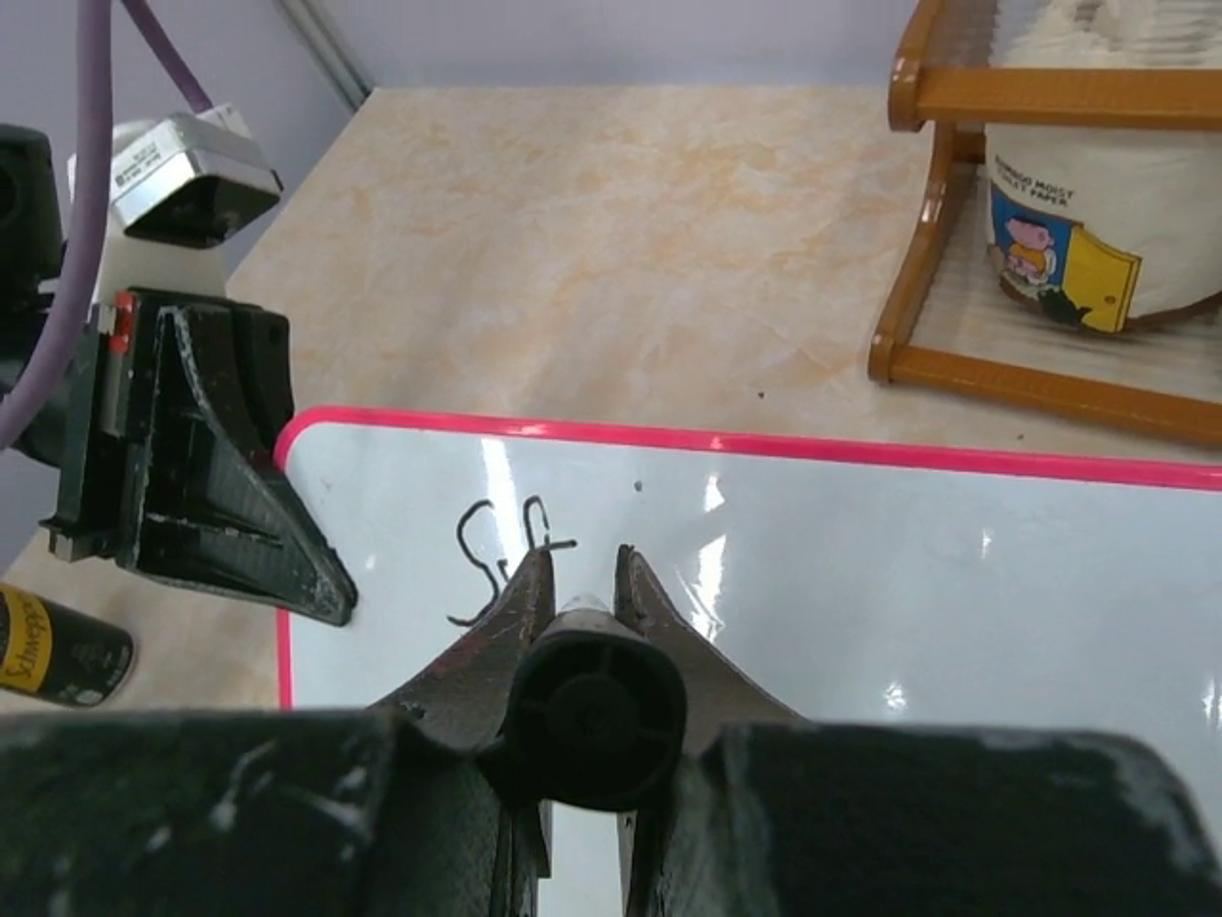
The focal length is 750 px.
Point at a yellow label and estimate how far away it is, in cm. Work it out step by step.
Position in the image: (27, 654)
Endpoints: (26, 595), (26, 692)
Size in the image = 692 − 595 = 97 px
Real size ≈ 5.9 cm
Depth = focal length × real size / size in the image = 750 × 5.9 / 97 = 45.6 cm
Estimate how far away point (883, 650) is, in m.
0.202
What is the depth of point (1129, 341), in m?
0.386
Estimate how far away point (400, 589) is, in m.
0.260
